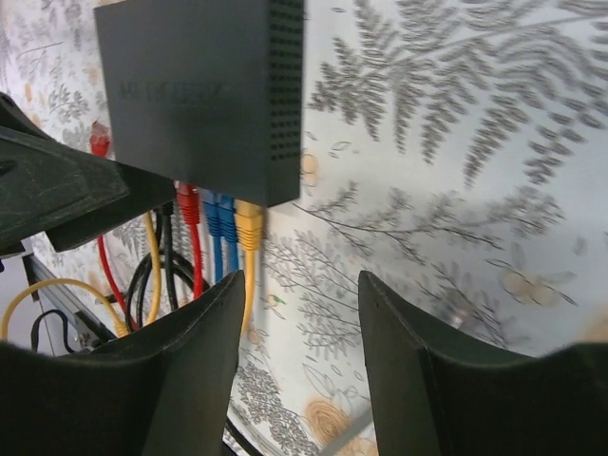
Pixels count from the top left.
Question: Estimate the camera's range to the spot at <312, 28>.
Answer: Around 16.7 cm.

Question: How far is the spot at <355, 259> from me, looking through this camera?
Answer: It's roughly 18.5 cm from the lens.

Question: Please report the distance between the lens and the spot at <582, 183>.
Answer: 11.9 cm, roughly.

Question: Depth estimate for the spot at <319, 137>, please.
Answer: About 18.0 cm.

